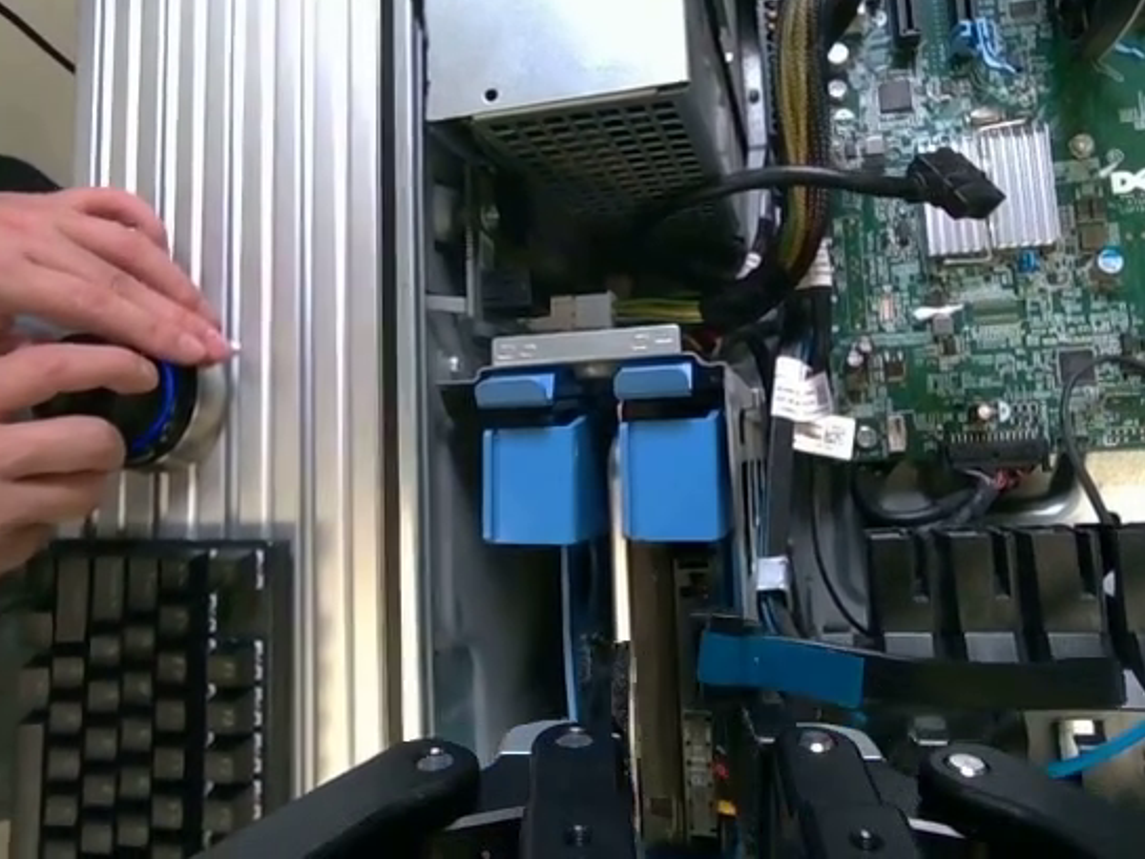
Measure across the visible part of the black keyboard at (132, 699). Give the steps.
True span ≈ 12.1 cm
Edges: (22, 699), (288, 699)
Span in pixels = 288 - 22 = 266 px
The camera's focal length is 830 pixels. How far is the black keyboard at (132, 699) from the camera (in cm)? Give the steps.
Distance = focal length * true span / span in pixels = 830 * 12.1 / 266 = 37.8 cm
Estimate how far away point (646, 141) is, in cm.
21.0
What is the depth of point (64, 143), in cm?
143.0
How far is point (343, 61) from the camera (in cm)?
40.2
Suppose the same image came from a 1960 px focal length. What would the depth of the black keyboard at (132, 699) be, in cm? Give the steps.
Distance = focal length * true span / span in pixels = 1960 * 12.1 / 266 = 89.2 cm
